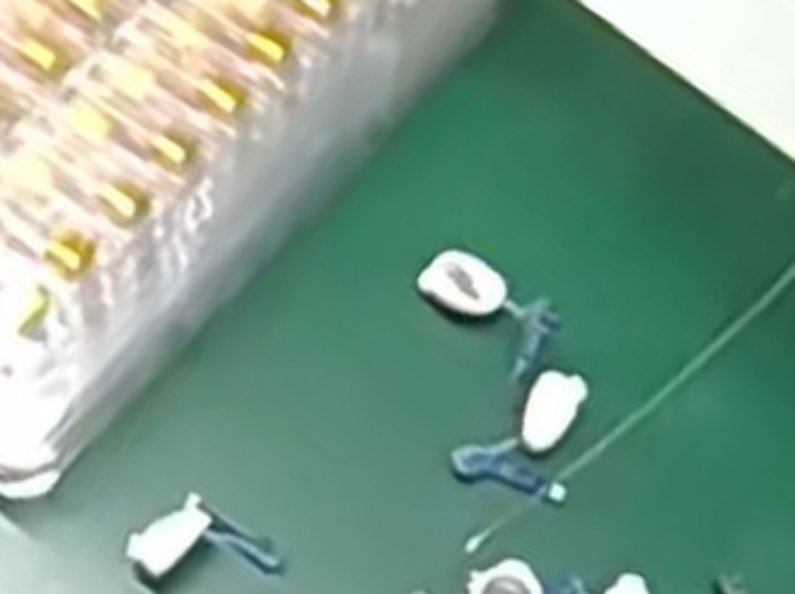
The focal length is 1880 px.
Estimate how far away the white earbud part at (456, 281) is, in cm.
45.1
